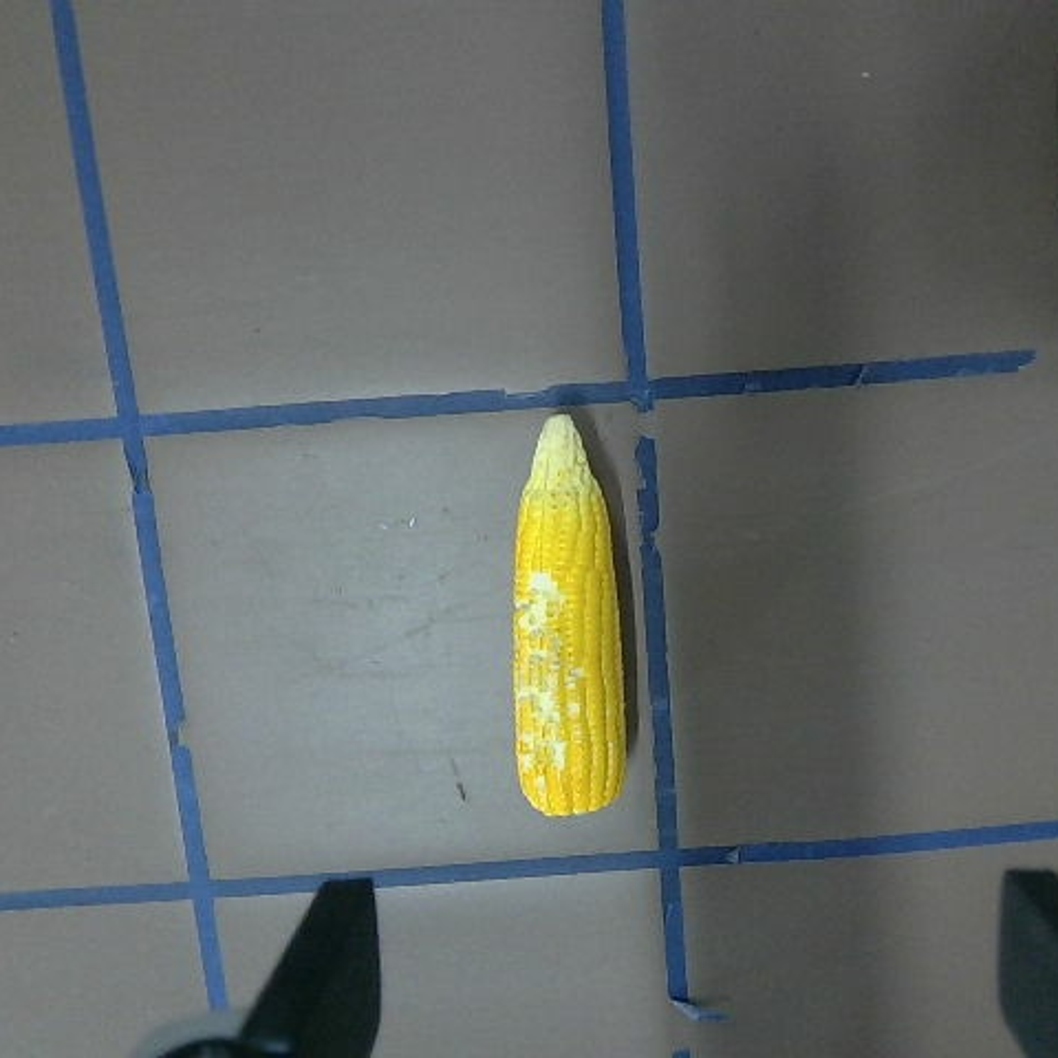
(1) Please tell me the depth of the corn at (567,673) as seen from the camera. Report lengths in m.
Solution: 0.465 m
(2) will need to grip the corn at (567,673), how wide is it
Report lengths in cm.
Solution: 4.8 cm
